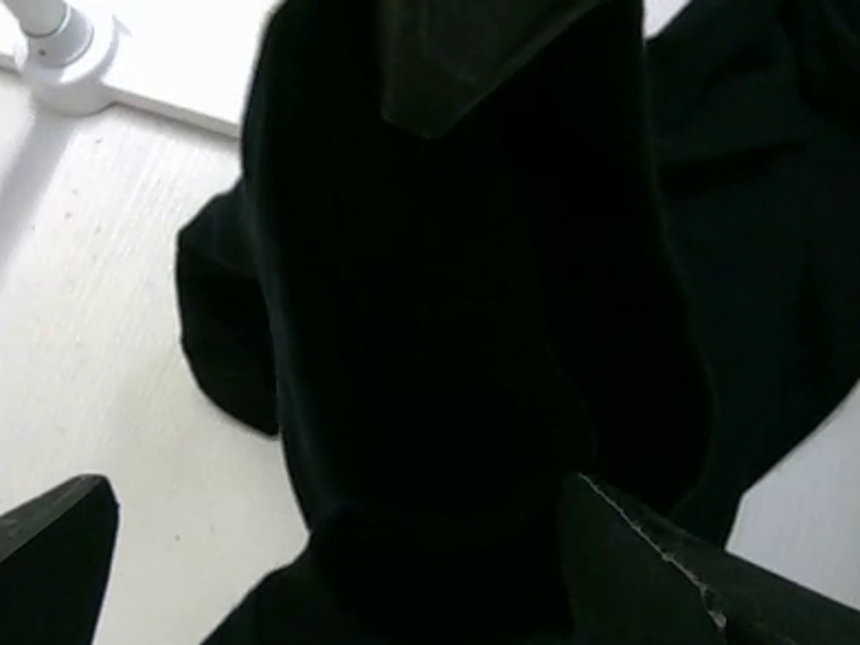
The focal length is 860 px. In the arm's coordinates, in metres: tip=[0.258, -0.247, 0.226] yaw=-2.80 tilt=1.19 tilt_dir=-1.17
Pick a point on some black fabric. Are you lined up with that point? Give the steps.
Black fabric: pixel (468, 317)
Spot straight below the gripper: (329, 494)
Gap right in the image ≈ 0.025 m
Gap up in the image ≈ 0.024 m
Image right, in the arm's axes = (cos(yaw), sin(yaw)) = (cos(-2.80), sin(-2.80)) = (-0.942, -0.335)
Image up, in the arm's axes = (-sin(yaw), cos(yaw)) = (0.335, -0.942)
Move = gap right * image right + gap up * image up = 0.025 * (-0.942, -0.335) + 0.024 * (0.335, -0.942) = (-0.016, -0.031) m
Goal = tip + move = (0.258, -0.247) + (-0.016, -0.031) = (0.242, -0.278) m
Length of the move = sqrt((-0.016)^2 + (-0.031)^2) = 0.035 m
Lined up (within 0.02 m)? 0.035 >= 0.02, so no
